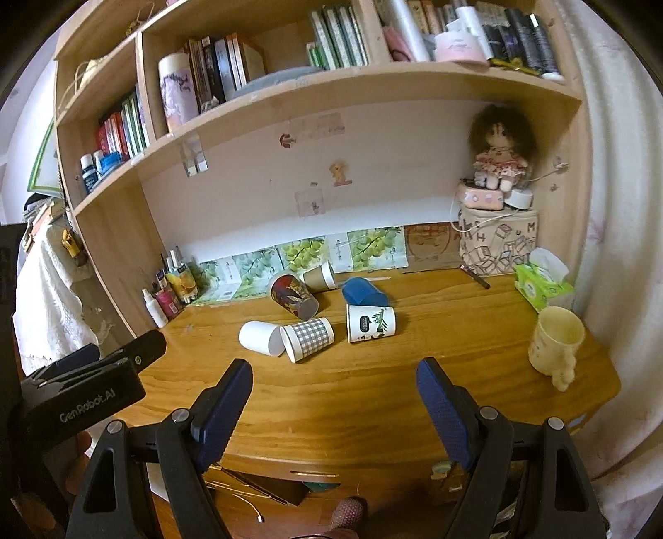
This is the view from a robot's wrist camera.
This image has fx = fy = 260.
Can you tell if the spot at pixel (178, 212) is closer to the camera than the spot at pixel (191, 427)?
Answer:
no
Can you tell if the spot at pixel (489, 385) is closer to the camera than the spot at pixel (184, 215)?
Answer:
yes
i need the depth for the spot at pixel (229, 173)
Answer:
24 in
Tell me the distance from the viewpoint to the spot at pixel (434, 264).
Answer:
25 in
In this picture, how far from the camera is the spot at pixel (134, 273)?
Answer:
24 in
